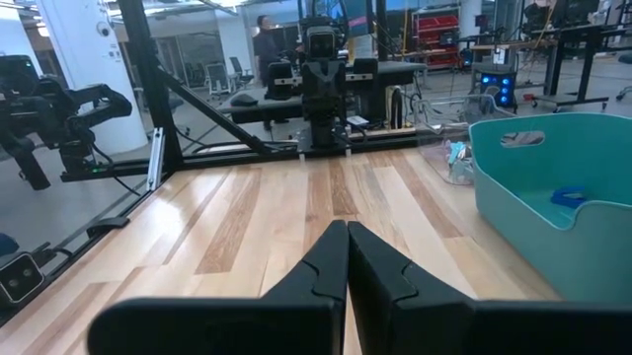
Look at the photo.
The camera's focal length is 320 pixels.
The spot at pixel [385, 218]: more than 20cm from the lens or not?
yes
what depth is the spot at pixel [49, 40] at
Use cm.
351cm
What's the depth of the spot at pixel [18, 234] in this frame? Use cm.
213cm
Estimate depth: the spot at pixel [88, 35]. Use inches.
132in
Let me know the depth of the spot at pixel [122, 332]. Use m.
0.04m
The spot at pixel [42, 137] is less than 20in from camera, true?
no
